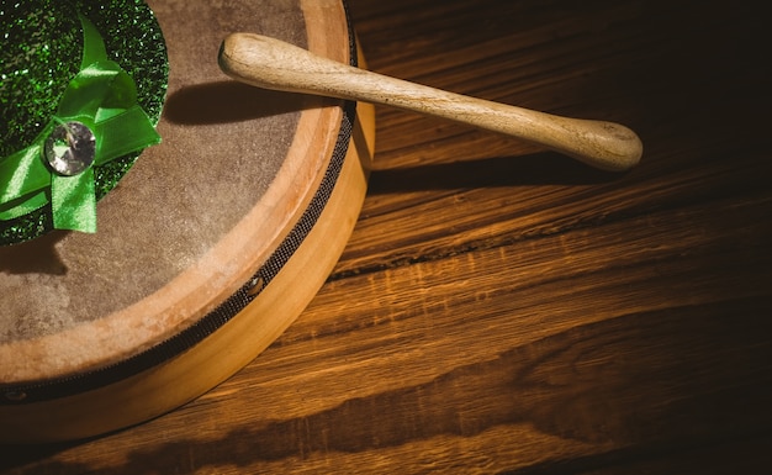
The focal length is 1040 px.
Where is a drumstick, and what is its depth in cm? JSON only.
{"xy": [422, 100], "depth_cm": 48.0}
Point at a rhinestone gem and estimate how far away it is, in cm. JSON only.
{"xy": [70, 148], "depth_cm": 45.6}
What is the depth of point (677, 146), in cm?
55.6
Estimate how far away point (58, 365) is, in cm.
45.0
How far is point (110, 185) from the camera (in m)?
0.466
